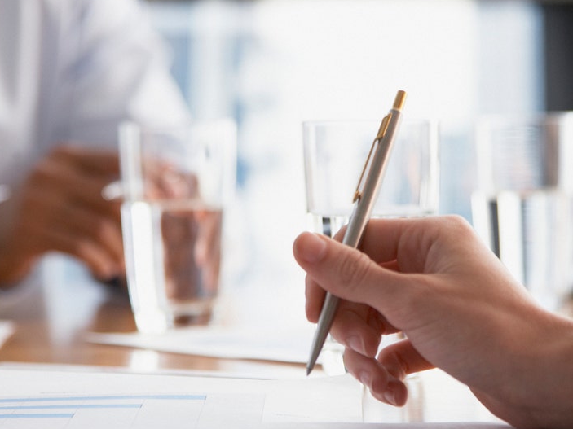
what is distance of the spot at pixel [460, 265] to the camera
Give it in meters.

0.606 meters

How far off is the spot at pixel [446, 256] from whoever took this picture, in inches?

24.2 inches

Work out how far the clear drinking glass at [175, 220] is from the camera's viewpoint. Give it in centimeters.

93.3 centimeters

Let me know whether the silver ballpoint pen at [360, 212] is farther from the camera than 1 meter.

no

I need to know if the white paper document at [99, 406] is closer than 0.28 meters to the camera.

no

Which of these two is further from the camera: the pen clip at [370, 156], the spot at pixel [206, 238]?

the spot at pixel [206, 238]

